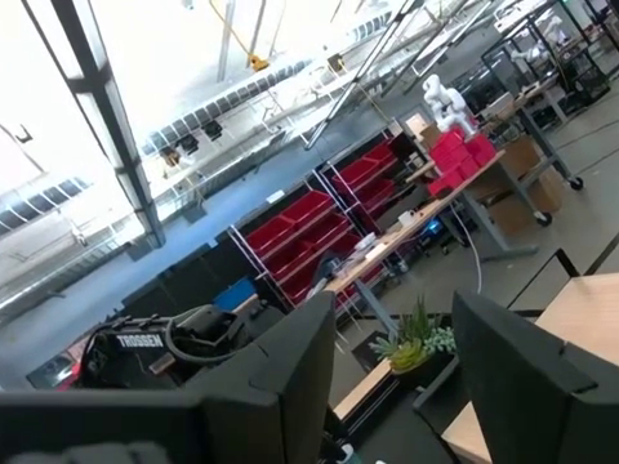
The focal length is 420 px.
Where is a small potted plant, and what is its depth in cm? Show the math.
Position in the image: (418, 349)
Edges: (392, 371), (440, 324)
Apparent size = sqrt((440 - 392)^2 + (371 - 324)^2) = 67 px
Actual size: about 11.2 cm
Distance = focal length * actual size / apparent size = 420 * 11.2 / 67 = 70.2 cm
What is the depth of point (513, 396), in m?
0.073
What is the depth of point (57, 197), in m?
3.356
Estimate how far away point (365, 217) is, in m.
4.869
